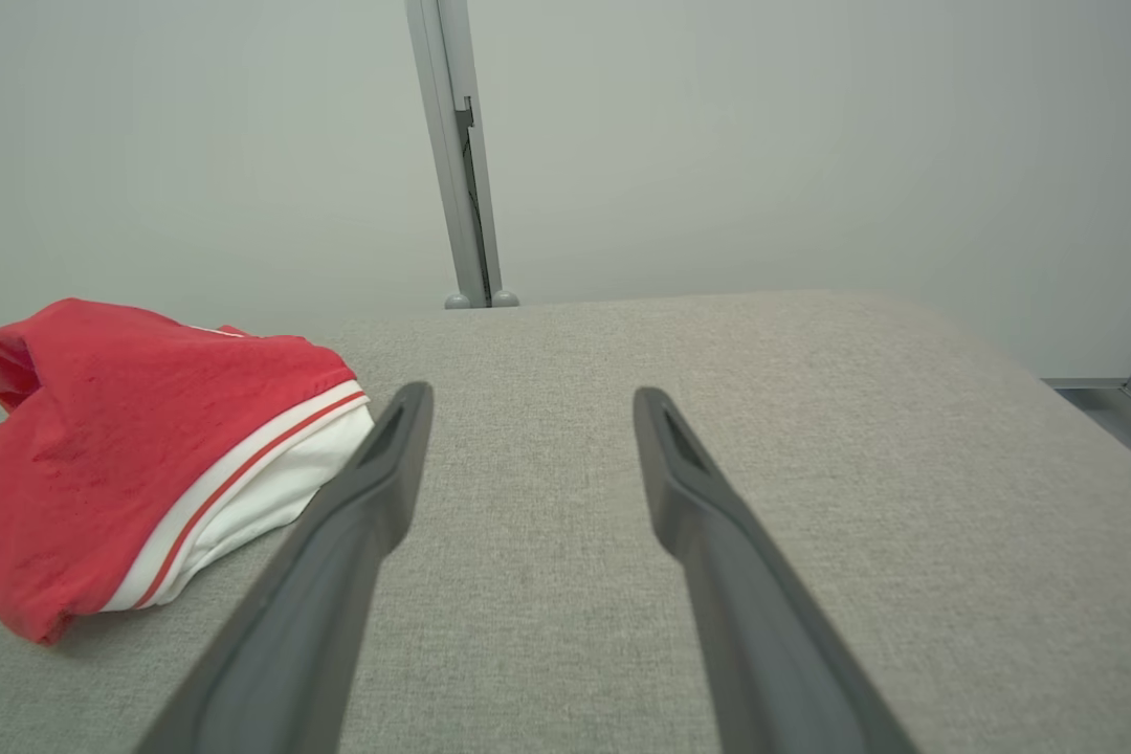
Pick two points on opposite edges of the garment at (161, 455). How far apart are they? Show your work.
Actual size: about 13.3 cm
Edges: (108, 305), (201, 568)
Size in the image = sqrt((201 - 108)^2 + (568 - 305)^2) = 279 px
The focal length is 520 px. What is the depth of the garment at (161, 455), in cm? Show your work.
Distance from the camera = focal length * actual size / size in the image = 520 * 13.3 / 279 = 24.8 cm
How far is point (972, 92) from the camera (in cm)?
55.9
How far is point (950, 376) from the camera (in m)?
0.324
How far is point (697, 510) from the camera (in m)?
0.078
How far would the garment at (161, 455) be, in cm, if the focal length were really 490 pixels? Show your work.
Distance from the camera = focal length * actual size / size in the image = 490 * 13.3 / 279 = 23.4 cm
